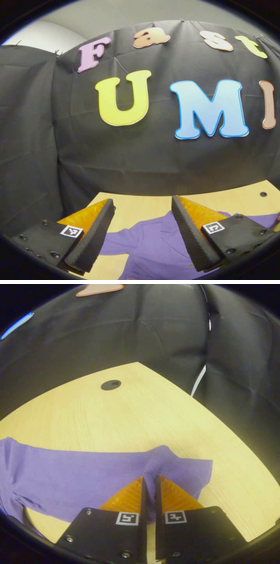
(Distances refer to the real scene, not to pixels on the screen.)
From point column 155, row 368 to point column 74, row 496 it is 53.8cm.
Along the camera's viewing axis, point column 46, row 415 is 28.8cm out.
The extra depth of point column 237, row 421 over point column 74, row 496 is 29.4cm.
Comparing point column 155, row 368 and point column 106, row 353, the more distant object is point column 155, row 368.
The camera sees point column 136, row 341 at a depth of 37.3cm.
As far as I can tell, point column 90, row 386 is 35.4cm from the camera.
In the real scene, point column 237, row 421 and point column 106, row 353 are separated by 61.6cm, point to point.
